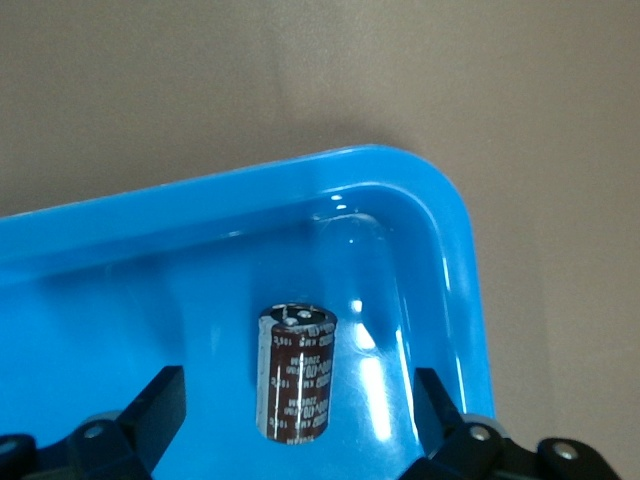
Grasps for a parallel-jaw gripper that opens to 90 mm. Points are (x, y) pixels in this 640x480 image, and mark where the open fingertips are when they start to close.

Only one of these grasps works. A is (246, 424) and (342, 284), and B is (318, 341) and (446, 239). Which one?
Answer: A

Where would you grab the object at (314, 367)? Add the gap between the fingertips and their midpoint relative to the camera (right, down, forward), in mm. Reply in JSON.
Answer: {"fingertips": [[232, 359], [357, 361]], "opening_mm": 52, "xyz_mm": [-12, 48, 161]}

